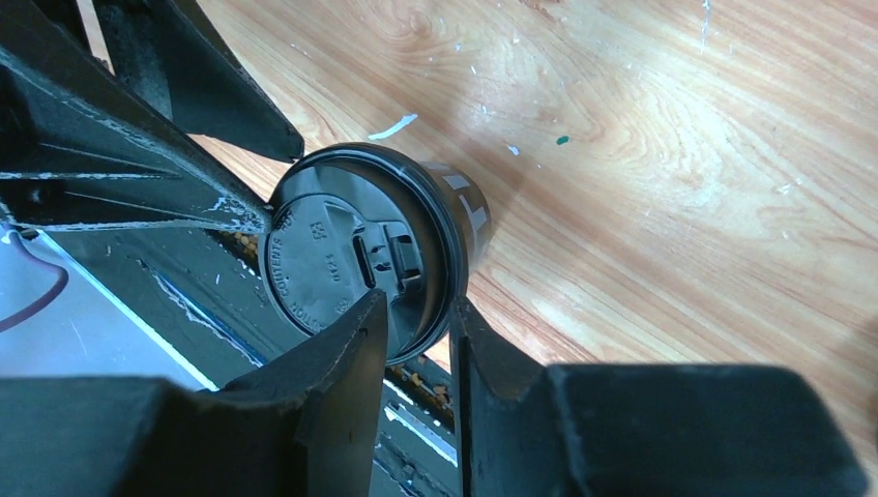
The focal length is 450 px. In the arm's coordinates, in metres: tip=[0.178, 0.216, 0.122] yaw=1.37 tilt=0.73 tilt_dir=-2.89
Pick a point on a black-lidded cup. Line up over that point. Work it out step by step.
Black-lidded cup: at (382, 214)
Going straight down, the gripper lands at: (420, 297)
Error right in the image: about -0.014 m
Error up in the image: about 0.028 m
Image right, in the arm's axes = (cos(yaw), sin(yaw)) = (cos(1.37), sin(1.37)) = (0.199, 0.980)
Image up, in the arm's axes = (-sin(yaw), cos(yaw)) = (-0.980, 0.199)
Move = error right * image right + error up * image up = -0.014 * (0.199, 0.980) + 0.028 * (-0.980, 0.199) = (-0.030, -0.008) m
Target = tip + move = (0.178, 0.216) + (-0.030, -0.008) = (0.148, 0.208) m
Length of the move = sqrt((-0.030)^2 + (-0.008)^2) = 0.031 m
Already lined up (within 0.02 m)? 0.031 >= 0.02, so no
